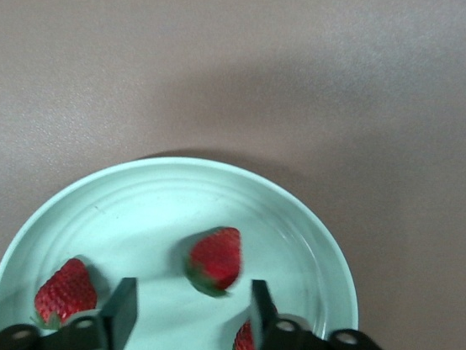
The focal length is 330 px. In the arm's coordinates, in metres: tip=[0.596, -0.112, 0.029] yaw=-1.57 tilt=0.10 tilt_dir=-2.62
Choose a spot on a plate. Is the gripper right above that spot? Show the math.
Plate: pixel (311, 230)
Spot straight below the gripper: (193, 278)
Offset right in the picture ≈ 0.064 m
Offset up in the picture ≈ 0.033 m
Picture right, in the arm's axes = (cos(yaw), sin(yaw)) = (cos(-1.57), sin(-1.57)) = (0.001, -1.000)
Picture up, in the arm's axes = (-sin(yaw), cos(yaw)) = (1.000, 0.001)
Move = offset right · picture right + offset up · picture up = 0.064 · (0.001, -1.000) + 0.033 · (1.000, 0.001) = (0.033, -0.064) m
Target = tip + move = (0.596, -0.112) + (0.033, -0.064) = (0.629, -0.176) m
Length of the move = √(0.033² + (-0.064)²) = 0.072 m
Lined up (within 0.02 m)? 0.072 ≥ 0.02, so no
